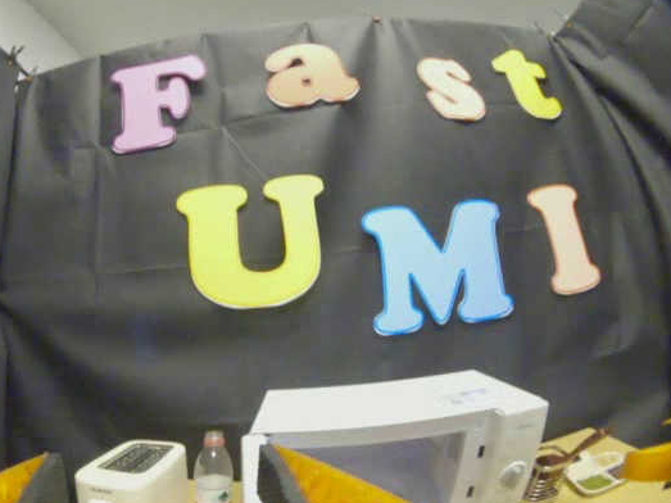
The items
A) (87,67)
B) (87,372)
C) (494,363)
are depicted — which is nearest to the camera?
(87,372)

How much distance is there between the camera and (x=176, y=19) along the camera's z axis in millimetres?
2215

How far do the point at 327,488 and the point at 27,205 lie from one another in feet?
3.737

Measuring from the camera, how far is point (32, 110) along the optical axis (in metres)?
0.967

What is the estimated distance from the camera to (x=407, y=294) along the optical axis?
0.955 metres

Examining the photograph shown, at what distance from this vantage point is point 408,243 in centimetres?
98.8

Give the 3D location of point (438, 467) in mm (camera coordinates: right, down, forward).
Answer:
(217, 392, 603)

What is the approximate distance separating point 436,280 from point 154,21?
256.6 cm

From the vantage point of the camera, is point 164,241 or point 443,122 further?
point 443,122

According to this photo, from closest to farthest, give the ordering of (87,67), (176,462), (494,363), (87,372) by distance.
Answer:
1. (176,462)
2. (87,372)
3. (494,363)
4. (87,67)

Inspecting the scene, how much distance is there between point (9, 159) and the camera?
0.899 metres

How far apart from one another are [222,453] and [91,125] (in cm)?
104.8

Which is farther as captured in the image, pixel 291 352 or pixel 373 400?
pixel 291 352

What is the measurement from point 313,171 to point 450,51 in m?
0.716

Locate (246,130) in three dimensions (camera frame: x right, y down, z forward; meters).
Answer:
(-0.214, -0.365, 1.031)

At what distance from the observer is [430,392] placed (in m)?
0.666

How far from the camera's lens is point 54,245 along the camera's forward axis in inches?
33.85

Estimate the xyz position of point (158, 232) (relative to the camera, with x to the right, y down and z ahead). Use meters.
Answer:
(-0.423, -0.054, 0.919)

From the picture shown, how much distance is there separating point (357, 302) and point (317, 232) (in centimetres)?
20.3

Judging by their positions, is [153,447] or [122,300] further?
[122,300]

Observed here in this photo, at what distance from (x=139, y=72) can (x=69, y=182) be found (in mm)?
475

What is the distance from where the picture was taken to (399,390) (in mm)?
706

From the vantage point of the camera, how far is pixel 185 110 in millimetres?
1034
